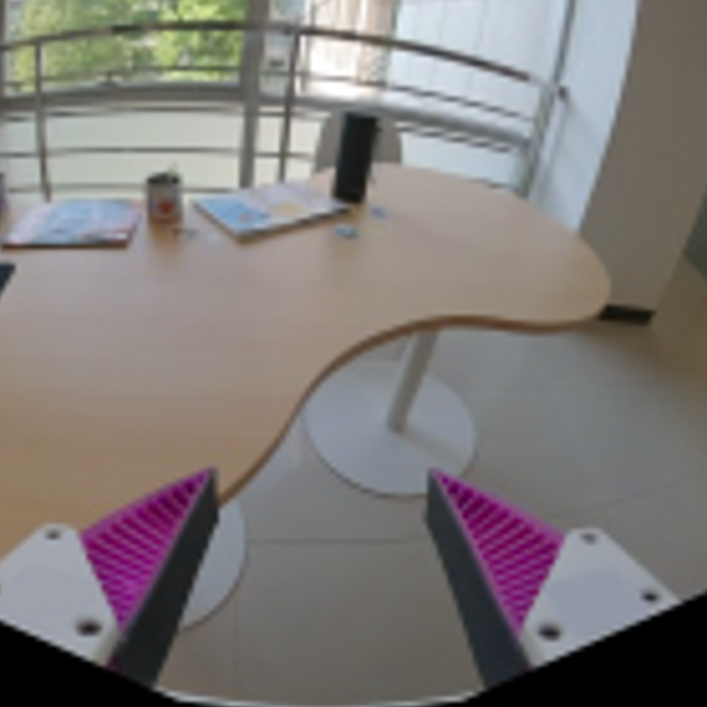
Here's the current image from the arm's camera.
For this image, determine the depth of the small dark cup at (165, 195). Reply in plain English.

By my estimate, the small dark cup at (165, 195) is 74 cm from the camera.

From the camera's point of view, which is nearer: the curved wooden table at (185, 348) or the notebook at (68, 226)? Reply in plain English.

In the depth comparison of the curved wooden table at (185, 348) and the notebook at (68, 226), the closer one is the curved wooden table.

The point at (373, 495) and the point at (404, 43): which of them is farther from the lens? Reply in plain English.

Of the point at (373, 495) and the point at (404, 43), the more remote from the camera is the point at (404, 43).

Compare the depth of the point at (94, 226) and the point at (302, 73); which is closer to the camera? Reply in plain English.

Depth-wise, of the point at (94, 226) and the point at (302, 73), the nearer is the point at (94, 226).

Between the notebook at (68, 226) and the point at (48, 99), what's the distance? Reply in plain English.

A straight line from the notebook at (68, 226) to the point at (48, 99) would be 168 cm long.

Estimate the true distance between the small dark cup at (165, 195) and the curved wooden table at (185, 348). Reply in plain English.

The distance separating the small dark cup at (165, 195) and the curved wooden table at (185, 348) is roughly 37 cm.

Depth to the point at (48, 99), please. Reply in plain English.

The depth at the point at (48, 99) is 158 cm.

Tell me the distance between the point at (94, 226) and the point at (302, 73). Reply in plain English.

The direct distance between the point at (94, 226) and the point at (302, 73) works out to 147 cm.

